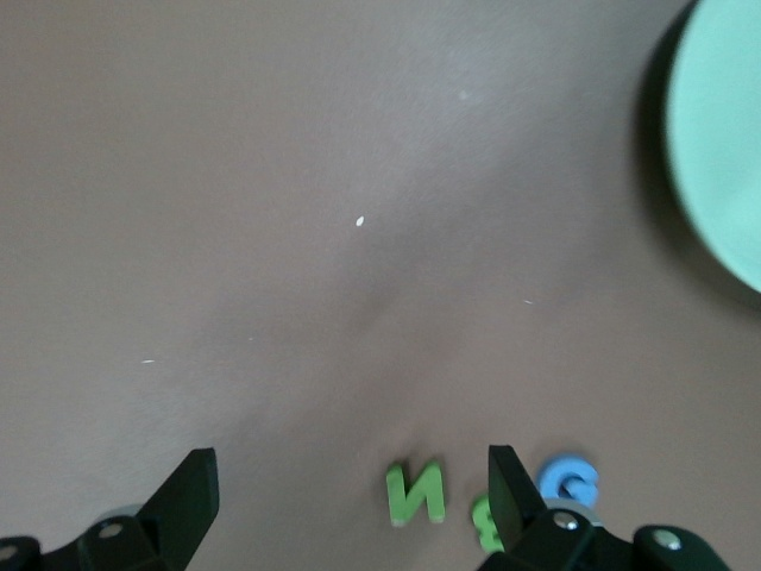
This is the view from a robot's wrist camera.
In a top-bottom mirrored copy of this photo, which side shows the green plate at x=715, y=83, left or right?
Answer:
right
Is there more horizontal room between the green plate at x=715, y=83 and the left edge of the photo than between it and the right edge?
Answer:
yes
